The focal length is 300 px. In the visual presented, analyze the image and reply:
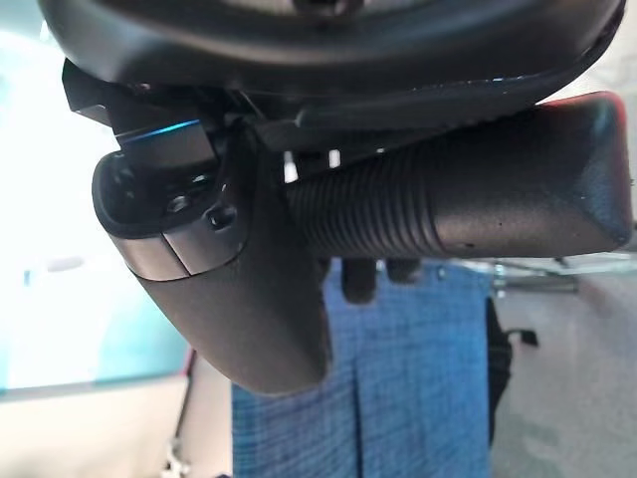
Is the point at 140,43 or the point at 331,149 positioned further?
the point at 331,149

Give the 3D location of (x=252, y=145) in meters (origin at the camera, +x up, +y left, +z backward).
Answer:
(0.024, 0.015, -0.070)

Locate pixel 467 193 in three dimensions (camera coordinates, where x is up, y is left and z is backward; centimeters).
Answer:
(1.3, -3.5, -7.0)

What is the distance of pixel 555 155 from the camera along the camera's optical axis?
0.06 meters

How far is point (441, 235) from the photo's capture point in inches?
2.99

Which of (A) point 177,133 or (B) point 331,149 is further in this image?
(B) point 331,149

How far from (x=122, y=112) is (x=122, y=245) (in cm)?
2.8

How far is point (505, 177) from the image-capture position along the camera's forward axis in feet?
0.22

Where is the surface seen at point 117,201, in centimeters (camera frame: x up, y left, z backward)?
(1.1, 4.5, -6.7)

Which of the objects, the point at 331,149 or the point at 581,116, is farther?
the point at 331,149

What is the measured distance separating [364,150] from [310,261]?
35 millimetres

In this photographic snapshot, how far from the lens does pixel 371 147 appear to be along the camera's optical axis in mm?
82

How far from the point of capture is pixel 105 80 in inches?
2.42

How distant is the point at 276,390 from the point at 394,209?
73mm

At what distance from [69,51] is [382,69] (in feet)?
0.19

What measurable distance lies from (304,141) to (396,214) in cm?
3.2

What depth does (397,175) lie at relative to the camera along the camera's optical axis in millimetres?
76

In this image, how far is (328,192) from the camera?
86mm

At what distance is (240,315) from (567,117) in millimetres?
87

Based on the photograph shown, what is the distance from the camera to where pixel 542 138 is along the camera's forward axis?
0.06 metres

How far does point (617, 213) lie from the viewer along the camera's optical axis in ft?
0.20
